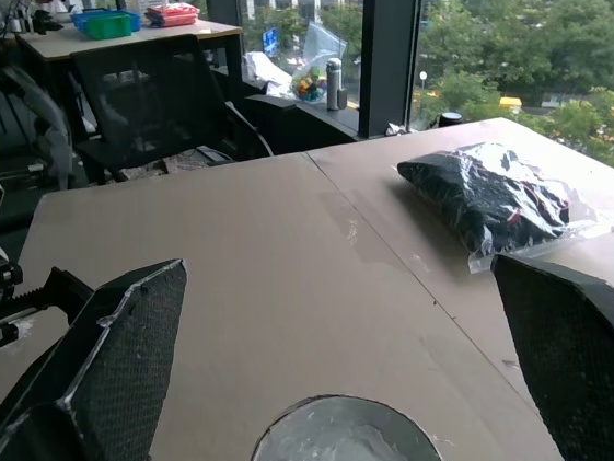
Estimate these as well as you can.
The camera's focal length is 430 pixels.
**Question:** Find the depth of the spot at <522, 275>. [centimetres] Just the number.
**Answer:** 9.0

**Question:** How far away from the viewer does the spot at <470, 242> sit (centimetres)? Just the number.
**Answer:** 43.4

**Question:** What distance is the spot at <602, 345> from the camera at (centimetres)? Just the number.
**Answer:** 6.8

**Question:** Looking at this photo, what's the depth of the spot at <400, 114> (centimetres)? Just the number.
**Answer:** 120.4

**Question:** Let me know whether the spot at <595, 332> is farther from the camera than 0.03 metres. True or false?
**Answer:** True.

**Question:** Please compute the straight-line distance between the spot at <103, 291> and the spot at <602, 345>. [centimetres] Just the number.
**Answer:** 8.3

